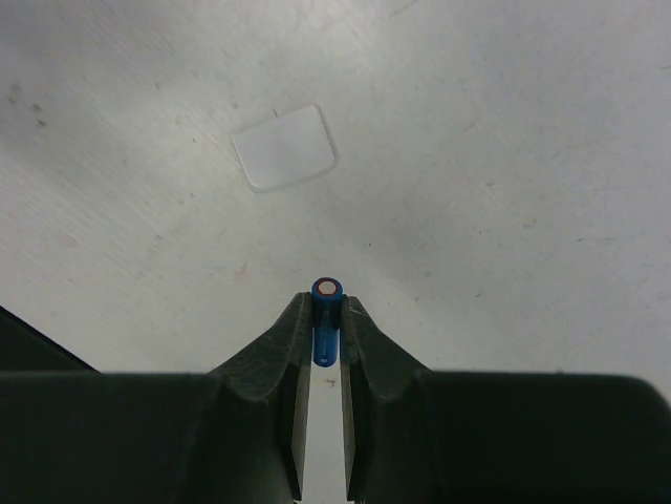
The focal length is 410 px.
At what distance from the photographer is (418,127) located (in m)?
0.220

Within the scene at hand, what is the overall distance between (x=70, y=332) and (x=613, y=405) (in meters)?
0.303

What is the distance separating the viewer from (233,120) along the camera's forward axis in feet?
0.707

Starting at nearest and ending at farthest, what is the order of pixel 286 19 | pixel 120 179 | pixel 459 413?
pixel 459 413
pixel 286 19
pixel 120 179

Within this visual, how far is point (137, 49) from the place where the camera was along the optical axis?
0.658 ft

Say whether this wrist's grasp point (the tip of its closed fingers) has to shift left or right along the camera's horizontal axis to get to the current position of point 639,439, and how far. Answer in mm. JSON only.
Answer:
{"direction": "right", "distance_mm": 26}

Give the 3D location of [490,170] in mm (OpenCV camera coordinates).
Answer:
(88, -45, 231)

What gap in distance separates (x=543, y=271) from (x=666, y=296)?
90 millimetres

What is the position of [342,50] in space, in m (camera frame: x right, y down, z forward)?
(0.004, -0.099, 0.204)

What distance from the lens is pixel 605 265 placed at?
10.16 inches

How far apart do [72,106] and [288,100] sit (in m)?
0.111

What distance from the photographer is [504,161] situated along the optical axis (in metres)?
0.229

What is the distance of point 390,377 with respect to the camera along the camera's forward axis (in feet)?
0.245

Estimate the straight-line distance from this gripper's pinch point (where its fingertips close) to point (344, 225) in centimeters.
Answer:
9.8

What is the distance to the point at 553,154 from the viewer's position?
0.229 m

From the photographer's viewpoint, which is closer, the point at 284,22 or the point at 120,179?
the point at 284,22

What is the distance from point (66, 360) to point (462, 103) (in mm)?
294

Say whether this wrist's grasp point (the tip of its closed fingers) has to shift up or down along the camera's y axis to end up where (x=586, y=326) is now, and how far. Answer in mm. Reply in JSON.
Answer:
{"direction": "down", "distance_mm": 32}

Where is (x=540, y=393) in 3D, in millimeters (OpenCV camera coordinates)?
(17, 12, 33)

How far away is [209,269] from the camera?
24.9 centimetres

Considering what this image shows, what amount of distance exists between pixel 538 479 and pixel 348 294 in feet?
0.755

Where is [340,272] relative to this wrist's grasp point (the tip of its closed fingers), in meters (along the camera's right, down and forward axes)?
(0.007, -0.005, 0.104)

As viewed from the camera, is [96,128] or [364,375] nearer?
[364,375]

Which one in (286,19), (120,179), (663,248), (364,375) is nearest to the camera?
(364,375)

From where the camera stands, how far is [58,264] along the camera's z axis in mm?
244

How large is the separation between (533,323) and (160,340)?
246 mm

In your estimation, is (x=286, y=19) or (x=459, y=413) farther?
(x=286, y=19)
